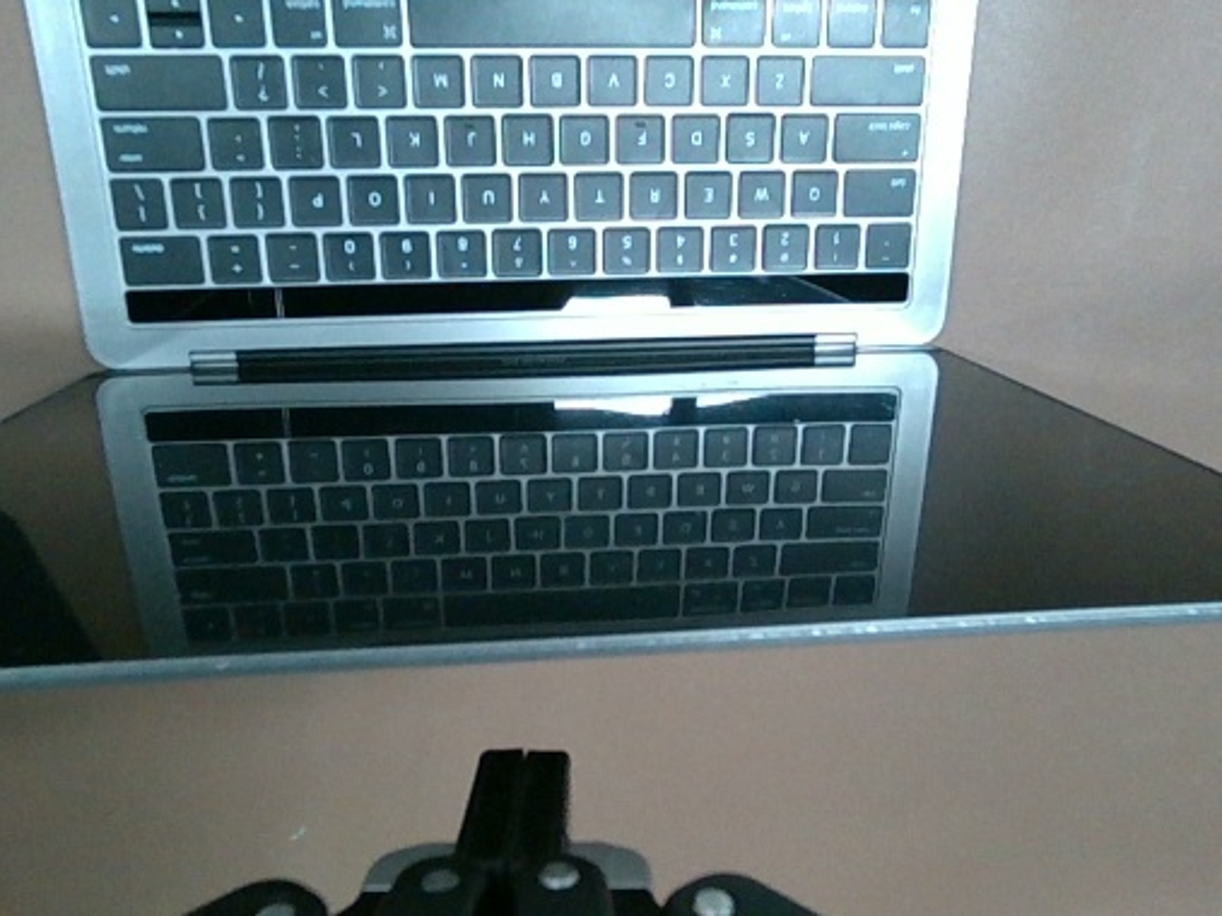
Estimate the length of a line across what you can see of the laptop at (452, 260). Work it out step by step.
True size ≈ 30.4 cm
Edges: (73, 260), (950, 260)
Apparent size = 950 − 73 = 877 px
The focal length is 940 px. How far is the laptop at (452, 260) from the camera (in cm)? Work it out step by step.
Depth = focal length × true size / apparent size = 940 × 30.4 / 877 = 32.6 cm
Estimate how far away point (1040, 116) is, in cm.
32.9
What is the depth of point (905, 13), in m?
0.311
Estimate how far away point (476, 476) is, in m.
0.241
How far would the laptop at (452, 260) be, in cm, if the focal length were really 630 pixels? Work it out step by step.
Depth = focal length × true size / apparent size = 630 × 30.4 / 877 = 21.8 cm
